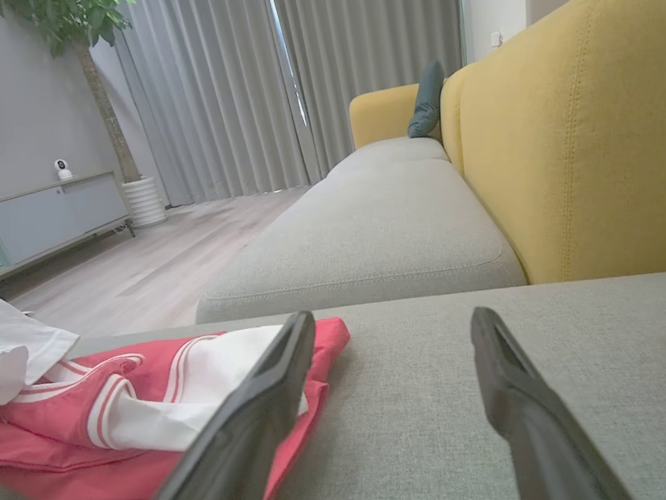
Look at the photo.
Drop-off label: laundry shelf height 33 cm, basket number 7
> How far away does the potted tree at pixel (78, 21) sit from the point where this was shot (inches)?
about 125.2 in
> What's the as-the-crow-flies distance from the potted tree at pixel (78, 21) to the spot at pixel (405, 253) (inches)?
about 142.1 in
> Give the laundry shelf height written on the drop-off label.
The laundry shelf height is 33 cm.
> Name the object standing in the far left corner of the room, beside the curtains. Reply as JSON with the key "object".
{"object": "potted plant"}
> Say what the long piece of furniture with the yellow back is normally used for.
Sitting or lounging on
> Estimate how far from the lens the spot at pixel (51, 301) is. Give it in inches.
about 81.1 in
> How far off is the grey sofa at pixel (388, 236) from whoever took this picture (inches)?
about 27.0 in
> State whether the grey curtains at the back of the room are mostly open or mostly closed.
Mostly closed
